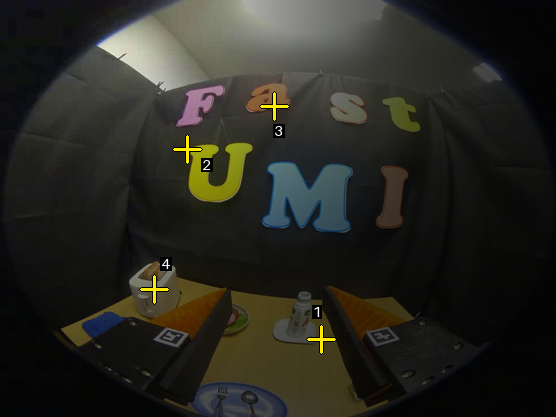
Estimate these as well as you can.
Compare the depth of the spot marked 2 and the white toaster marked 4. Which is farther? The spot marked 2, by depth.
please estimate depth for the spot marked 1 The depth is 46.4 cm.
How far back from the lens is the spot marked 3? I'd say 74.1 cm.
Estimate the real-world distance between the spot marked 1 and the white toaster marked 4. 56.2 cm or so.
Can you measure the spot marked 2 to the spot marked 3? 46.6 cm or so.
